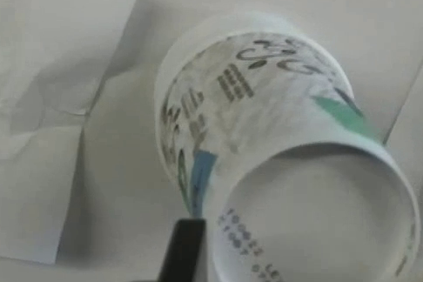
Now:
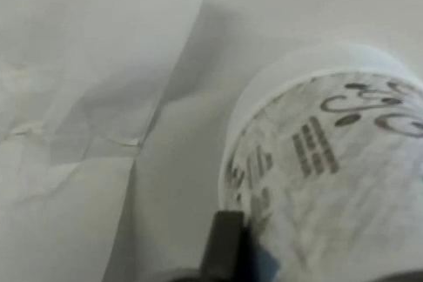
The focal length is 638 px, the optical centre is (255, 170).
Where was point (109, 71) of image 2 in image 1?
[59, 52]
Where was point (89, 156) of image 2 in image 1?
[44, 125]
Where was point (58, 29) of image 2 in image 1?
[13, 17]
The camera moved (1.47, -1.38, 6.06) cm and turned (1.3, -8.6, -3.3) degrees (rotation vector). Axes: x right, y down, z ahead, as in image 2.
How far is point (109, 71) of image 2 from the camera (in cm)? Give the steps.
Same point in image 1: (59, 52)
Lens distortion: small
With the camera's turn undone = (59, 52) rotated by (-1.3, 8.6, 3.3) degrees = (167, 63)
Disparity in x = 167 − 109 = 58 px
Pixels from centre = 167 − 255 = -88 px
Depth = (focal length × move right − pixels from centre × move ahead) ÷ disparity = (638 × 1.47 − (-88) × 6.06) ÷ 58 = (937.86 − (-533.28)) ÷ 58 = 1471.14 ÷ 58 = 25.4 cm
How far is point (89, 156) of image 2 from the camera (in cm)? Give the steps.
Same point in image 1: (44, 125)
Lens distortion: small
With the camera's turn undone = (44, 125) rotated by (-1.3, 8.6, 3.3) degrees = (149, 132)
Disparity in x = 149 − 89 = 60 px
Pixels from centre = 149 − 255 = -106 px
Depth = (focal length × move right − pixels from centre × move ahead) ÷ disparity = (638 × 1.47 − (-106) × 6.06) ÷ 60 = (937.86 − (-642.36)) ÷ 60 = 1580.22 ÷ 60 = 26.3 cm
